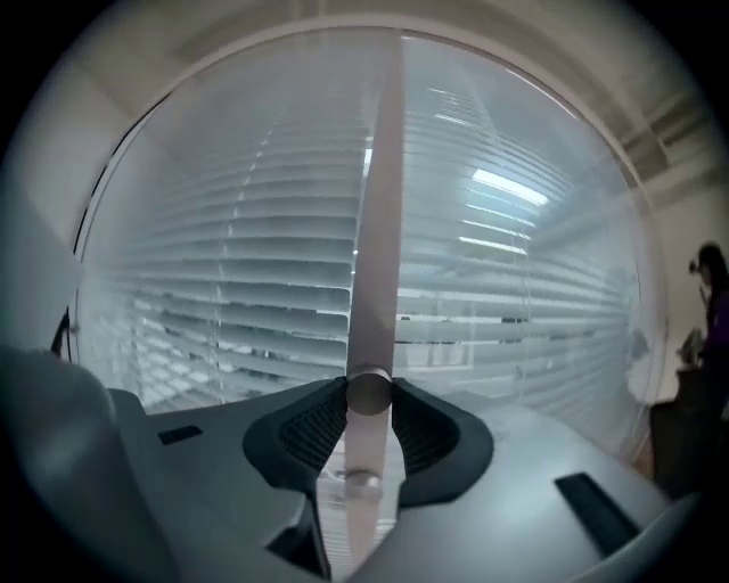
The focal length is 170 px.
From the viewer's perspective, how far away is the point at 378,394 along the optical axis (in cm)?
10.3

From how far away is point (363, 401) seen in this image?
102mm

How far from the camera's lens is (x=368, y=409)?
10.2 cm

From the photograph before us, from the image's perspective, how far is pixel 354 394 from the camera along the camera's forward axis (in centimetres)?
10.2
